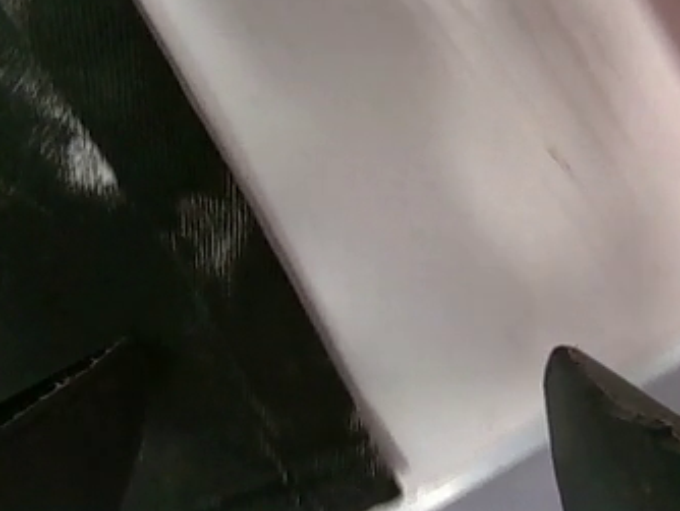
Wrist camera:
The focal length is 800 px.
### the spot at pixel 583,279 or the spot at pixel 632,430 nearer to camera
The spot at pixel 632,430

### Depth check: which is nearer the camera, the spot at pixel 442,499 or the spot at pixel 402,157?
The spot at pixel 402,157

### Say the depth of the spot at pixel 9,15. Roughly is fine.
Approx. 121 mm

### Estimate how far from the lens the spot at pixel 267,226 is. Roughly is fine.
Approx. 140 mm

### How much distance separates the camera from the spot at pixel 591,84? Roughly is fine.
Approx. 129 mm

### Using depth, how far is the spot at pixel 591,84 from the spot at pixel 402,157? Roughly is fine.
Approx. 33 mm

